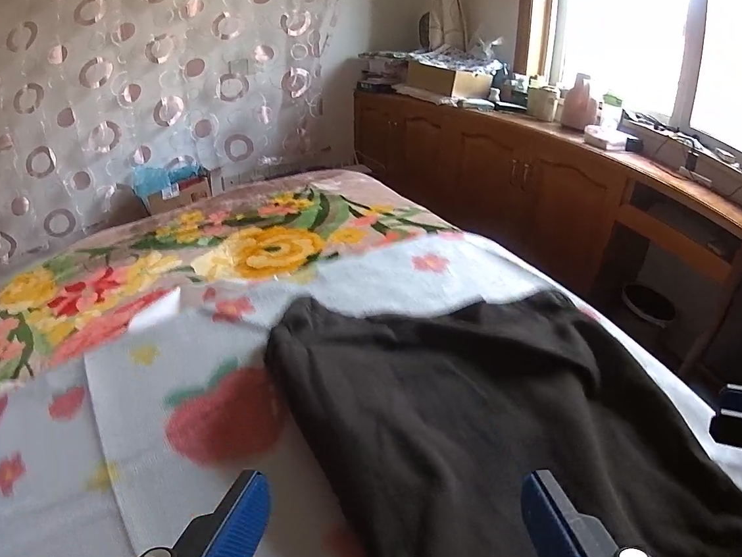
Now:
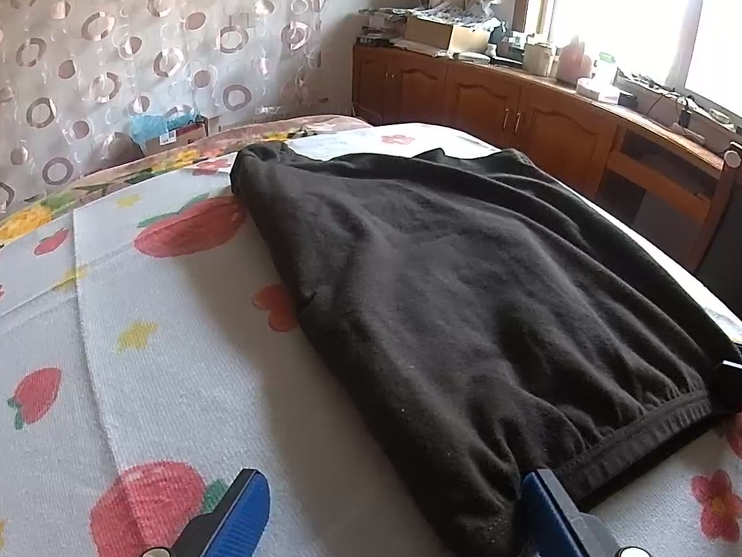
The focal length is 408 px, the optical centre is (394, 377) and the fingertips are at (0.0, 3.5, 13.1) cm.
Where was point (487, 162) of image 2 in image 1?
[523, 305]
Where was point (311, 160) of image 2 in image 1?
[347, 322]
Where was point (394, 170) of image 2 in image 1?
[439, 340]
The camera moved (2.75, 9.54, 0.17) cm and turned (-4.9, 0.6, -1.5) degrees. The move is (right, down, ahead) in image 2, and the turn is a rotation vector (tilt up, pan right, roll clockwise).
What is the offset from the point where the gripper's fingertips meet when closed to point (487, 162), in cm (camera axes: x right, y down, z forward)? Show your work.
In image 1: (523, 305)
Lens distortion: too large to triangulate
Estimated depth ≈ 28.1 cm
Right of the camera ≈ 7.2 cm
Down from the camera ≈ -16.8 cm
Offset = (right, down, depth) − fingertips = (7.2, -16.8, 28.1) − (0.0, 3.5, 13.1) = (7.2, -20.3, 15.0) cm
Between the fingers? no
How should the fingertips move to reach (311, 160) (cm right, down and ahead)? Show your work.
In image 1: (347, 322)
Lens distortion: too large to triangulate
Estimated depth ≈ 24.8 cm
Right of the camera ≈ -5.7 cm
Down from the camera ≈ -14.9 cm
Offset = (right, down, depth) − fingertips = (-5.7, -14.9, 24.8) − (0.0, 3.5, 13.1) = (-5.7, -18.4, 11.7) cm
Between the fingers? no
